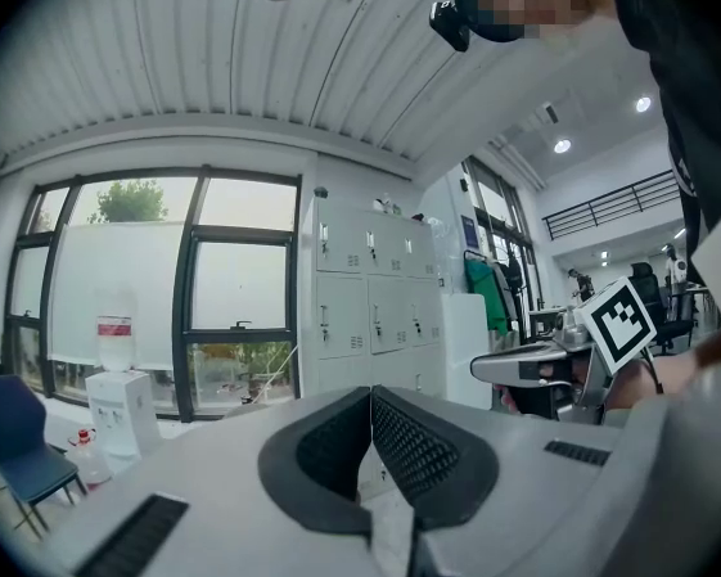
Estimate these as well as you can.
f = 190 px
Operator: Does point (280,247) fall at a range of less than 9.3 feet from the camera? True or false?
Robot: true
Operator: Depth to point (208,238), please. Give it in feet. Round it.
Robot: 5 feet
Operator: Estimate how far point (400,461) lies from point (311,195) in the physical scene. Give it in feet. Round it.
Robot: 6 feet
